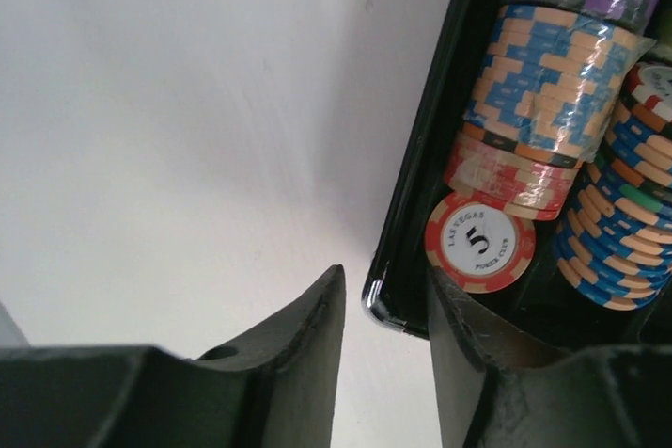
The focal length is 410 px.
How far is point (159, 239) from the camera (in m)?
0.193
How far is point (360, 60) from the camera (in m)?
0.152
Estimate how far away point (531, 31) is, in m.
0.102
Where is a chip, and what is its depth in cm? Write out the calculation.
Location: (479, 241)
Edge pixels: (426, 228), (527, 267)
Span in pixels = sqrt((527 - 426)^2 + (267 - 228)^2) = 108 px
True span ≈ 3.9 cm
Distance from the camera = focal length * true span / span in pixels = 410 * 3.9 / 108 = 14.8 cm
